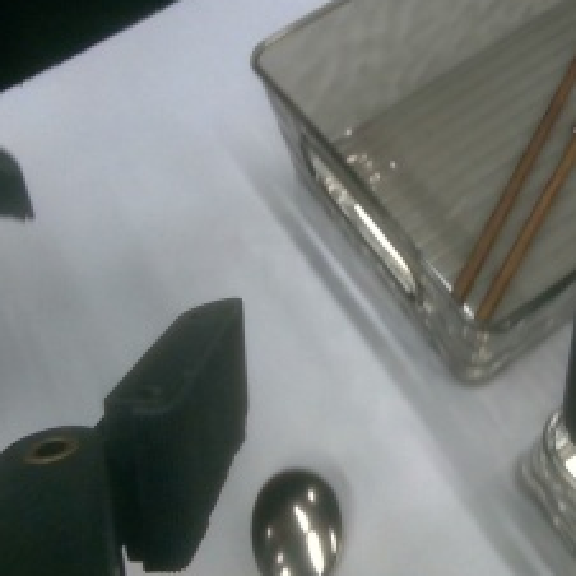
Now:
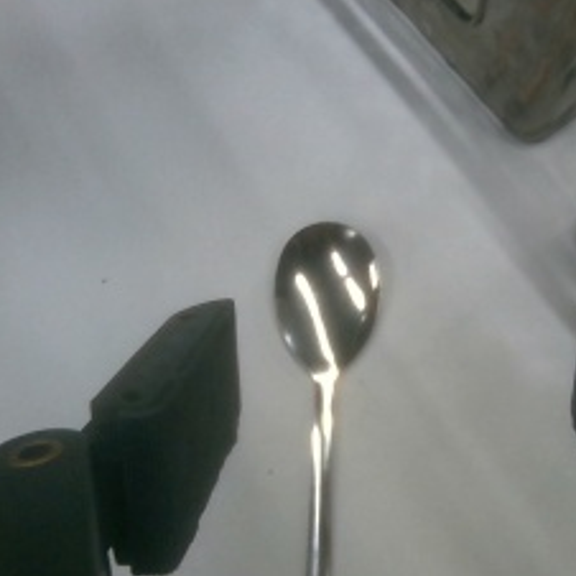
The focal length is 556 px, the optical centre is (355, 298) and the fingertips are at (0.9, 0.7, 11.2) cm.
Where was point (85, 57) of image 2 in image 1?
[99, 297]
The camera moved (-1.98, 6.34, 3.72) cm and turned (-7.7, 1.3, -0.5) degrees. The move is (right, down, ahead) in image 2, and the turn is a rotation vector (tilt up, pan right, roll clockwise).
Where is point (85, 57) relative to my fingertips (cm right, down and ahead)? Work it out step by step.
Match in image 1: (99, 297)
Lens distortion: small
Without the rotation = (99, 297) rotated by (7.7, -1.3, 0.5) degrees = (81, 219)
Parallax in y = 219 - 57 = 162 px
Pixels from centre = 219 - 298 = -79 px
Depth = (focal length * move down - pixels from centre * move ahead) / parallax = (556 * 6.34 - (-79) * 3.72) / 162 = (3525.04 - (-293.88)) / 162 = 3818.92 / 162 = 23.6 cm
Right of the camera: about -11.6 cm
Down from the camera: about -10.3 cm
Offset = (right, down, depth) - fingertips = (-11.6, -10.3, 23.6) - (0.9, 0.7, 11.2) = (-12.5, -11.0, 12.4) cm
Is that point where the fingertips would close? no
